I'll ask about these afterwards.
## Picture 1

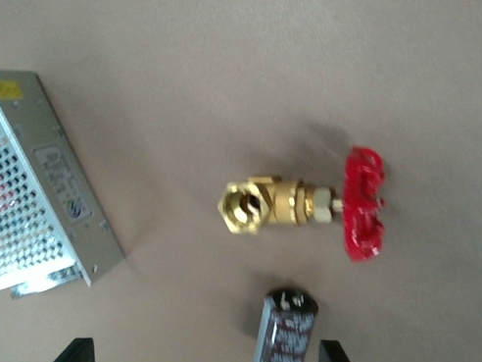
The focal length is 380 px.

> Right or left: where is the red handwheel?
right
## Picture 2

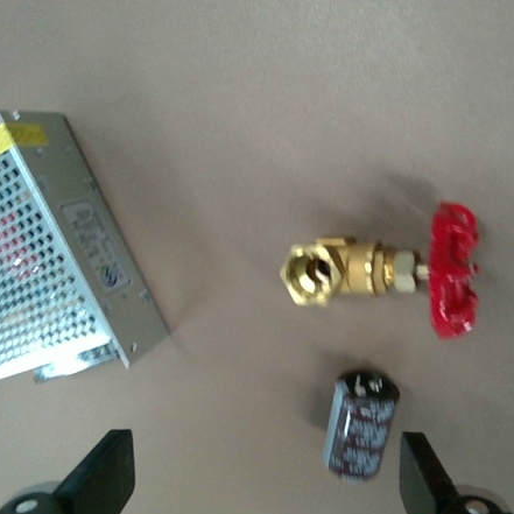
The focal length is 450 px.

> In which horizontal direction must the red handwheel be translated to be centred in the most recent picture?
left
